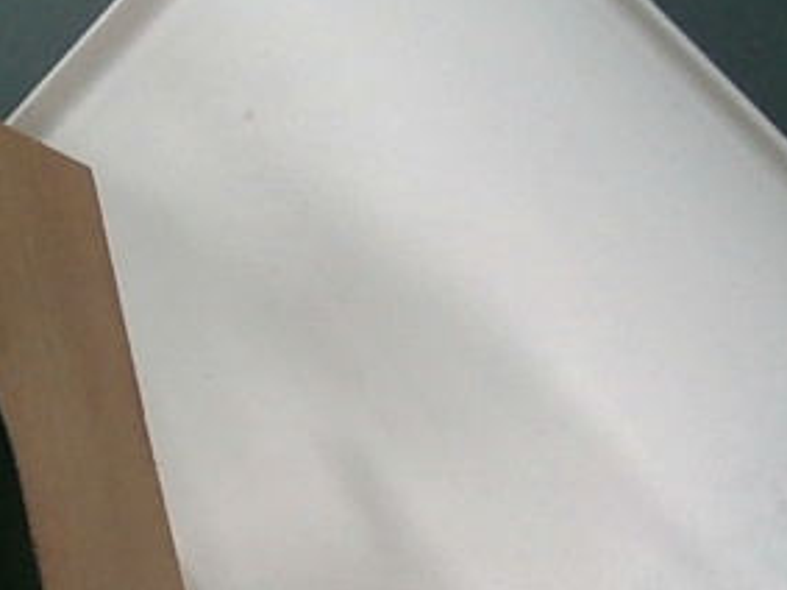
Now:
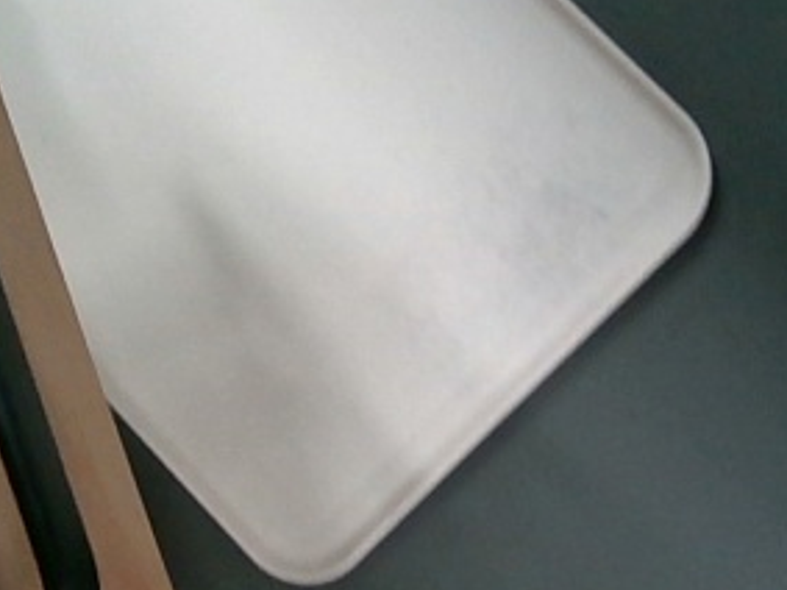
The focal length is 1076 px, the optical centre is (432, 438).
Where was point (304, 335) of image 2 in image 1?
out of view
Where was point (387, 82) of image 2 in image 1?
[655, 351]
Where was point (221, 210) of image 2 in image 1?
[421, 488]
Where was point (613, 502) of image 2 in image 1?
out of view
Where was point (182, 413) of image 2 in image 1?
out of view
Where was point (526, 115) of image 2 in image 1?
out of view
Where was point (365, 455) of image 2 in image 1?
out of view
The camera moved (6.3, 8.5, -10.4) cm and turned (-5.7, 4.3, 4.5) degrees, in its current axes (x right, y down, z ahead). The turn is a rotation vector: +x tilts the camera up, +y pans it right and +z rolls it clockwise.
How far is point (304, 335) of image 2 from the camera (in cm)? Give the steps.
Match in image 1: out of view, so can't triangulate
Estimated depth ≈ 48.6 cm
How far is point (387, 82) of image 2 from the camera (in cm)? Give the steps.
Match in image 1: (655, 351)
Lens distortion: small
Without the rotation = (655, 351) rotated by (5.7, -4.3, -4.5) degrees = (563, 230)
Disparity in x = 563 - 387 = 176 px
Pixels from centre = 563 - 432 = 131 px
Depth = (focal length · move right - pixels from centre · move ahead) / disparity = (1076 · 6.3 - 131 · (-10.4)) / 176 = (6778.8 - (-1362.4)) / 176 = 8141.2 / 176 = 46.3 cm
